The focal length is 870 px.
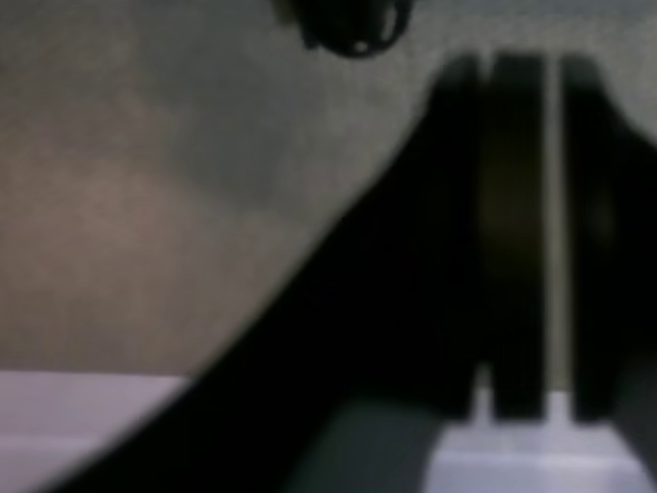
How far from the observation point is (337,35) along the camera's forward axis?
0.644 meters

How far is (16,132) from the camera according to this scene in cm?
81.7

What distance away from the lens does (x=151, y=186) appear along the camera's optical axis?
2.761 ft

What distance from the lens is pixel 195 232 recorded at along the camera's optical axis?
2.873 feet

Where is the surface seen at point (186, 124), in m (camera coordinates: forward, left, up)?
(0.779, 0.114, 0.104)

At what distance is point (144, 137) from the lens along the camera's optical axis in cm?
79.9

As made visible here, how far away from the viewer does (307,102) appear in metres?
0.738

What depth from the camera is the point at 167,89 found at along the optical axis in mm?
755

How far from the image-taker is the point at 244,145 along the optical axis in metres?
0.786

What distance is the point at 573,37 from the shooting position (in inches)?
24.87
